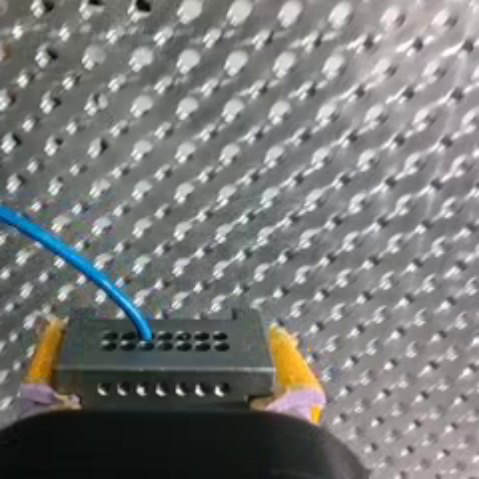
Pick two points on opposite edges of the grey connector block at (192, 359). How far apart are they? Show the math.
Actual size ≈ 4.1 cm
Opposite edges: (58, 359), (270, 359)
Size in the image = 270 - 58 = 212 px
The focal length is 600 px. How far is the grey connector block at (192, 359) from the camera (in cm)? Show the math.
Depth = focal length · actual size / size in the image = 600 · 4.1 / 212 = 11.6 cm
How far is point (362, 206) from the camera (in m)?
0.277
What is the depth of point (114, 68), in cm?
25.7
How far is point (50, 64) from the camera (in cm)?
25.9
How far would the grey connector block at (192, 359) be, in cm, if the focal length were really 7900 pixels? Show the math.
Depth = focal length · actual size / size in the image = 7900 · 4.1 / 212 = 152.8 cm
